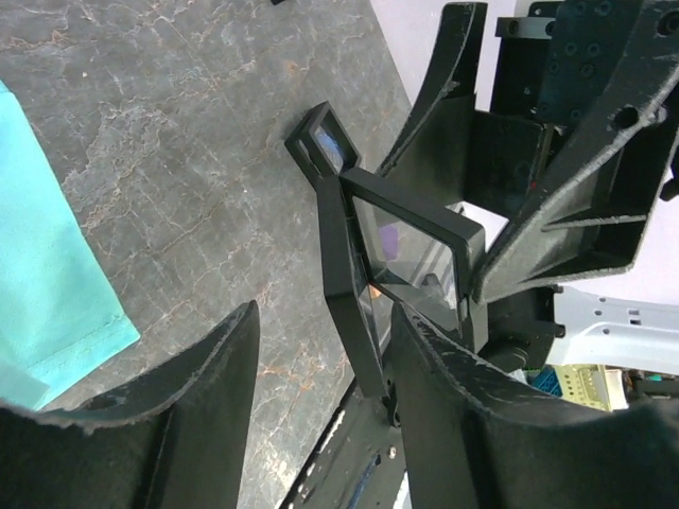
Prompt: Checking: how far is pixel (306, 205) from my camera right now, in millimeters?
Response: 407 mm

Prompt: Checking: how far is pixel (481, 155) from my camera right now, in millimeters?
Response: 240 mm

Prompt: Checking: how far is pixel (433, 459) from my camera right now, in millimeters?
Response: 86 mm

